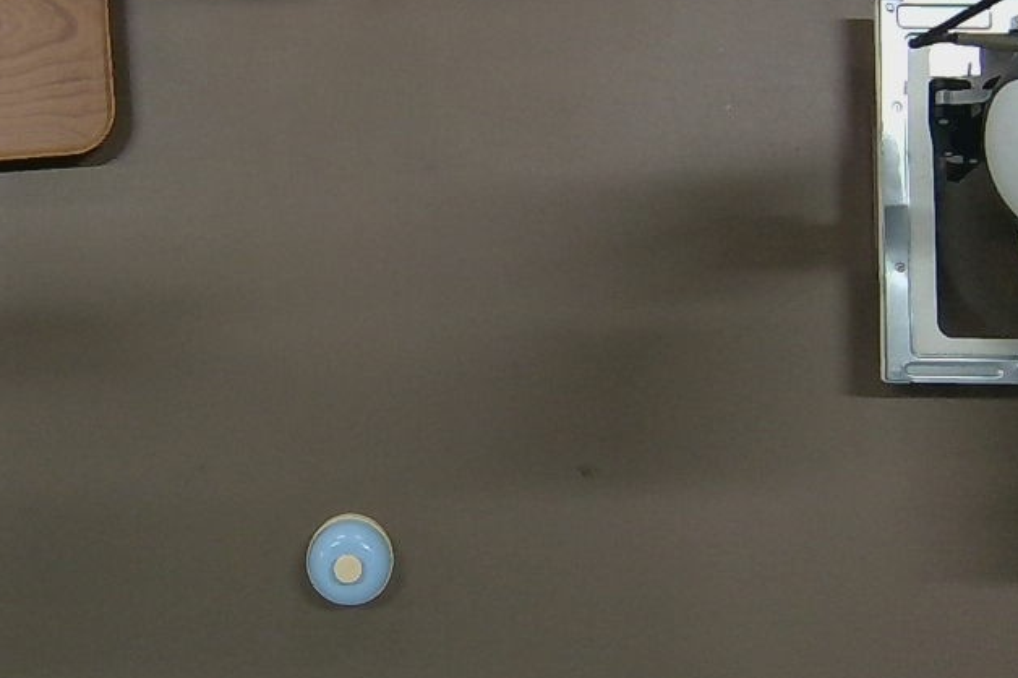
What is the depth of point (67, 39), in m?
0.853
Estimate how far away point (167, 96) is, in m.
0.861
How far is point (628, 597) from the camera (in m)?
0.831
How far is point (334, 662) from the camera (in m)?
0.819
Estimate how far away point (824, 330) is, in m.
0.845
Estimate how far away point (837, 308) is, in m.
0.848
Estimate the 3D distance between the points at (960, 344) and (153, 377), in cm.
59.9
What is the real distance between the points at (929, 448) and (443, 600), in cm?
38.5
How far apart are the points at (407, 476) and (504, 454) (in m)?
0.075
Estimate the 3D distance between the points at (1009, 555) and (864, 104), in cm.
35.7
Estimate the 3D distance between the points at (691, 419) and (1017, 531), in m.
0.259
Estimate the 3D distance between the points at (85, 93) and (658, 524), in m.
0.545
